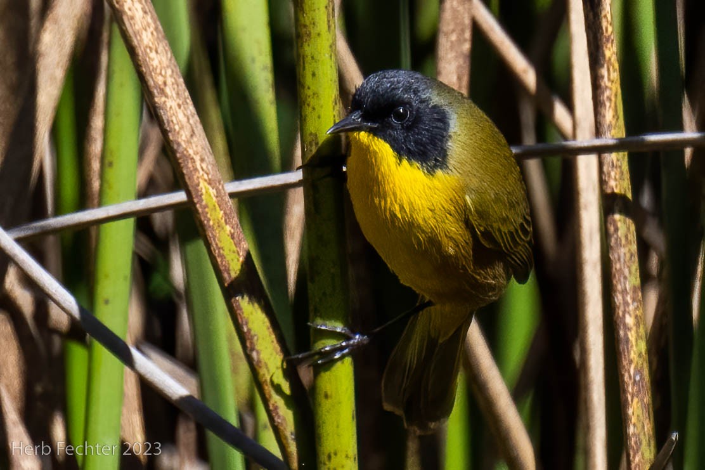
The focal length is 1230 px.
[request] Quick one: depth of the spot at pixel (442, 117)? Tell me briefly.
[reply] Approximately 406 mm.
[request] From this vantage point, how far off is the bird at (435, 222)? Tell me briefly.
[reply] Somewhere near 408 mm.
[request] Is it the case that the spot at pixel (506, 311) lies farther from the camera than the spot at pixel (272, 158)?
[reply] yes
